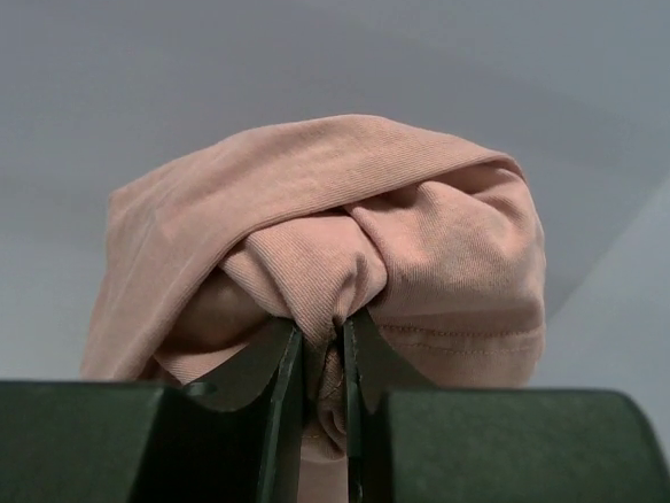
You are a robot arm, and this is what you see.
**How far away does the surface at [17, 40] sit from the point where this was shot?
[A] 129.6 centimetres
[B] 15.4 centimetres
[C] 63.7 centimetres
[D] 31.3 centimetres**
D

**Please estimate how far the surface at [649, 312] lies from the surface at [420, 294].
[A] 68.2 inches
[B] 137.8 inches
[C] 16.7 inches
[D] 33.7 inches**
C

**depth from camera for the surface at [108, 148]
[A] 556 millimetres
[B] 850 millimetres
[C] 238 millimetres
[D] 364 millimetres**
D

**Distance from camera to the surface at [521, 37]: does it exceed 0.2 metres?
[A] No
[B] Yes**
B

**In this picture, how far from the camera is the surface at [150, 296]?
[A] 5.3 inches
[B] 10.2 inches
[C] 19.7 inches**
A

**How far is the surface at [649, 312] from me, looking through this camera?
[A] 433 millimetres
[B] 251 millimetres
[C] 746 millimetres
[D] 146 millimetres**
A

